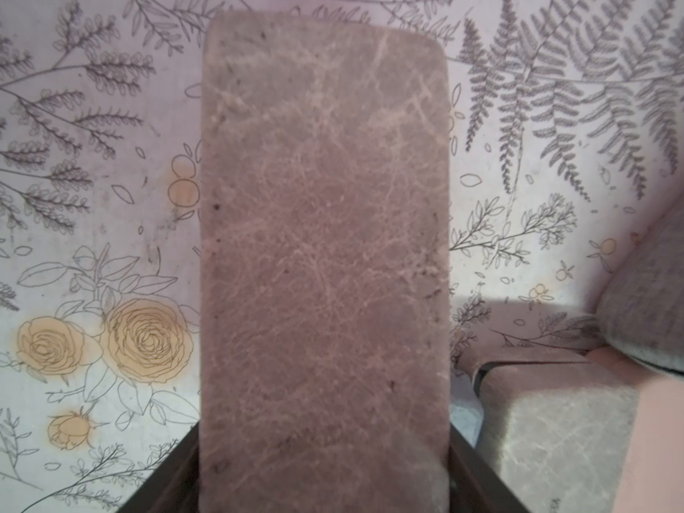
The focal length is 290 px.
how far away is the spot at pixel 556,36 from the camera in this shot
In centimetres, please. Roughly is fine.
about 13 cm
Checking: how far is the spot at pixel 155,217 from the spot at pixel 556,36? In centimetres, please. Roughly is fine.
about 19 cm
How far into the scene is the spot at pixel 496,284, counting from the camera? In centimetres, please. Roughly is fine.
about 15 cm
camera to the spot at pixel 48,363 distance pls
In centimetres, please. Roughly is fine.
about 12 cm
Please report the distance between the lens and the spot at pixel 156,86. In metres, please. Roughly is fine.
about 0.12 m
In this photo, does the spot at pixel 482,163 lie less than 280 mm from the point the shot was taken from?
yes
